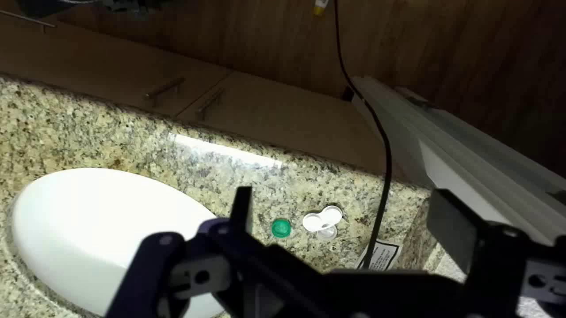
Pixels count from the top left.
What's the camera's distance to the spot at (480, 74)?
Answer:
about 124.1 centimeters
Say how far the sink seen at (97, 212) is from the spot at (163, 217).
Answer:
about 11.9 centimeters
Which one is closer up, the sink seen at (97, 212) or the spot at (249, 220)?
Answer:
the spot at (249, 220)
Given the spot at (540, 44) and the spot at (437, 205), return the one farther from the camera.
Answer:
the spot at (540, 44)
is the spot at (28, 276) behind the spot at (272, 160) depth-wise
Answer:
yes
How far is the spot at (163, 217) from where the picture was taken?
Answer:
about 53.8 centimeters
